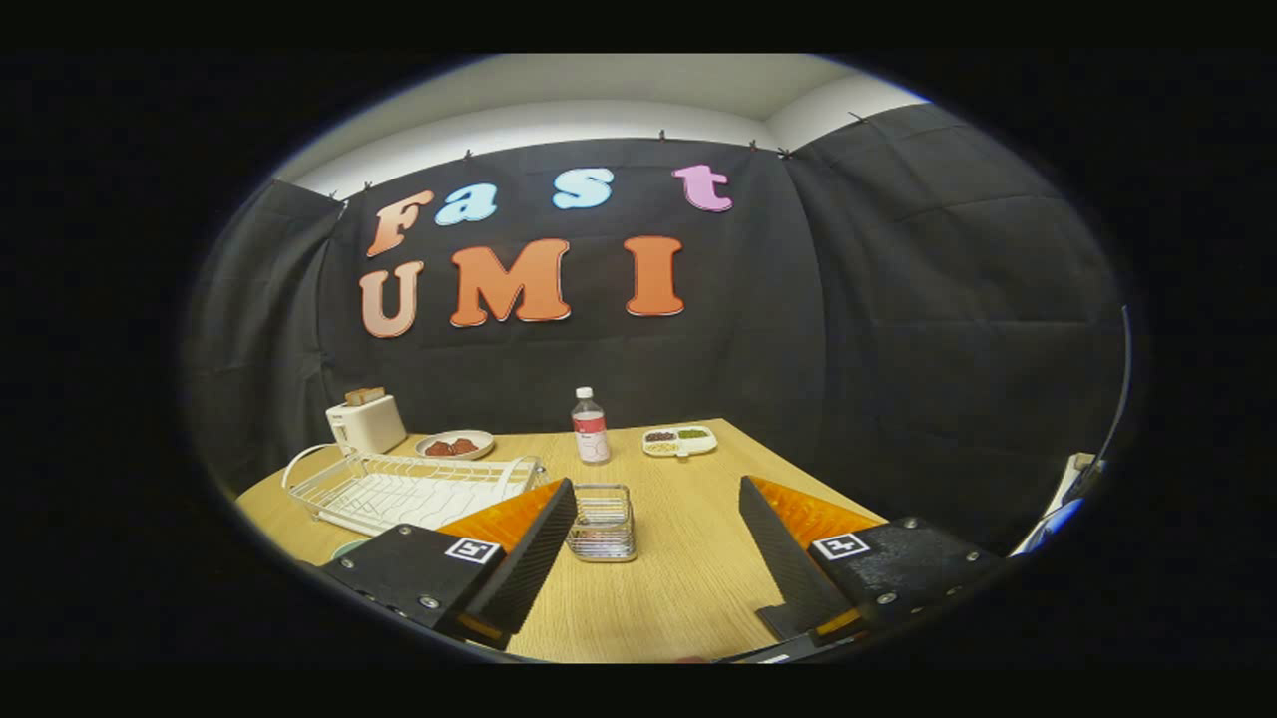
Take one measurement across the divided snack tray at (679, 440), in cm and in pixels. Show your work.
Physical span ≈ 15.6 cm
Edges: (642, 444), (716, 438)
Apparent span = sqrt((716 - 642)^2 + (444 - 438)^2) = 74 px
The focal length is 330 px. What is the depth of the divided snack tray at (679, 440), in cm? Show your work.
Distance = focal length * physical span / apparent span = 330 * 15.6 / 74 = 69.6 cm
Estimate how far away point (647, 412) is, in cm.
87.3
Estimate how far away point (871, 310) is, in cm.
73.4
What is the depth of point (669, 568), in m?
0.298
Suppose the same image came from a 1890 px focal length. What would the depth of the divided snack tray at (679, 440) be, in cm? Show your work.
Distance = focal length * physical span / apparent span = 1890 * 15.6 / 74 = 398.4 cm
